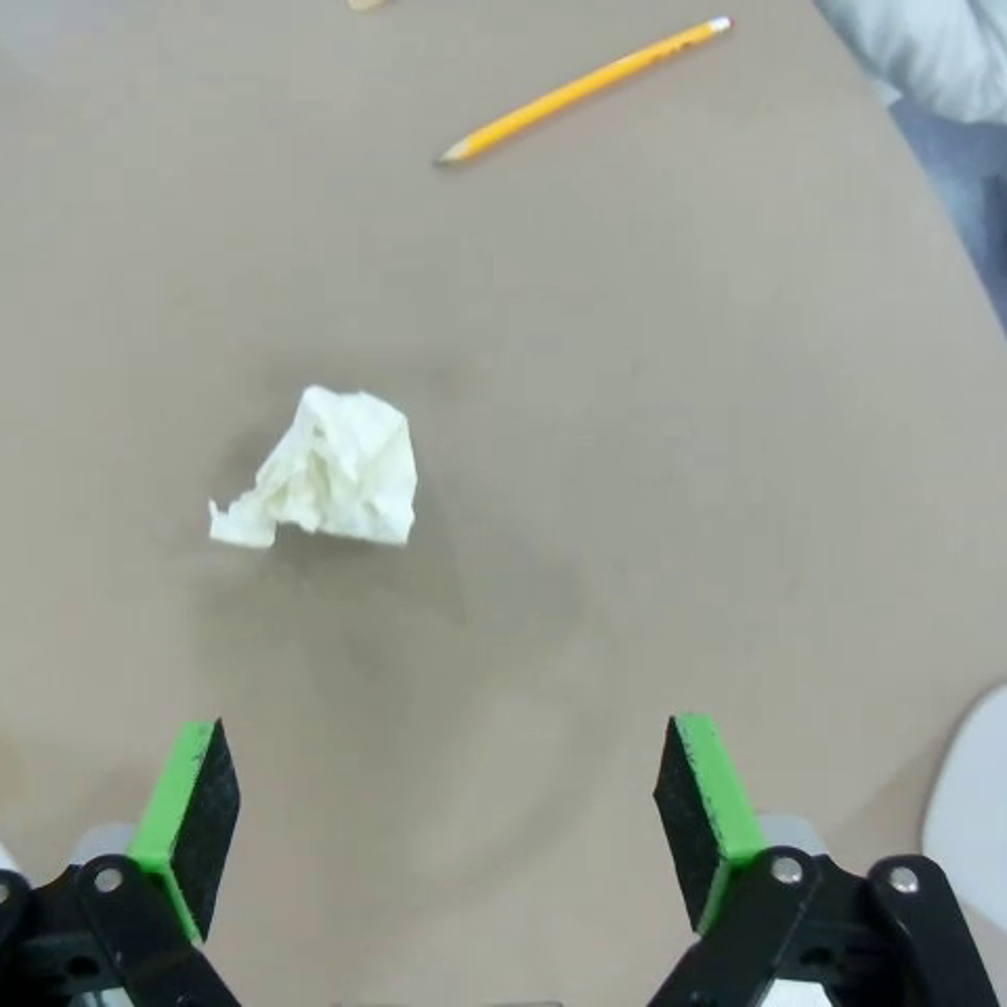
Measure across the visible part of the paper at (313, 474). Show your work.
Real size ≈ 5.5 cm
Opposite edges: (313, 387), (313, 531)
Apparent size = 531 − 387 = 144 px
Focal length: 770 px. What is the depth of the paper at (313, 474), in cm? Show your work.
Distance = focal length × real size / apparent size = 770 × 5.5 / 144 = 29.4 cm
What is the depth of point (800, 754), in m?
0.35
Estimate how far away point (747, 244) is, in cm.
32.8
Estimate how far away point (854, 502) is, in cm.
34.2
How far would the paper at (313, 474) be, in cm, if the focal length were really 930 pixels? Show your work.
Distance = focal length × real size / apparent size = 930 × 5.5 / 144 = 35.5 cm
